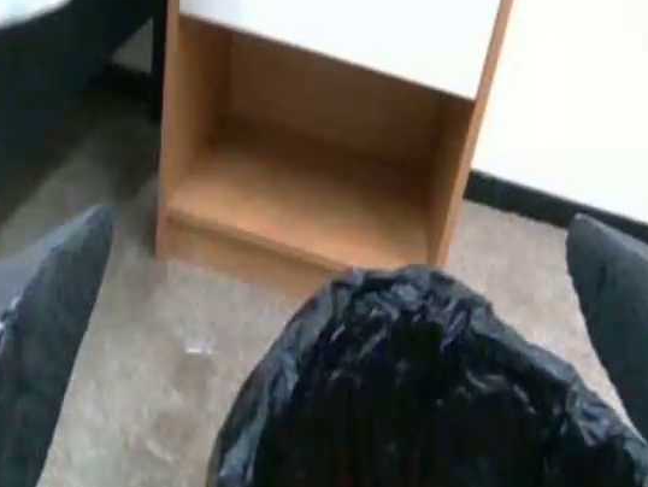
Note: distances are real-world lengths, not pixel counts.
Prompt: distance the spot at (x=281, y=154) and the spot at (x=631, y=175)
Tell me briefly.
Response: 65.5 centimetres or so.

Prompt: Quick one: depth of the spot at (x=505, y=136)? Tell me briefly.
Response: Estimated at 111.5 centimetres.

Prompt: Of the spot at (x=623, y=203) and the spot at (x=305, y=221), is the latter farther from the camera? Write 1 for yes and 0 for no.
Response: 0

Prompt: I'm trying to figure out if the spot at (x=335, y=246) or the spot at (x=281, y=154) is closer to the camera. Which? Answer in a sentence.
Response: The spot at (x=335, y=246) is closer.

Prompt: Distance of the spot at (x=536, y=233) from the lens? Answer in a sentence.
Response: It's roughly 108.3 centimetres from the lens.

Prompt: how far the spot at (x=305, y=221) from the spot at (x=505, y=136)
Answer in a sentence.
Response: It's about 48.7 centimetres.

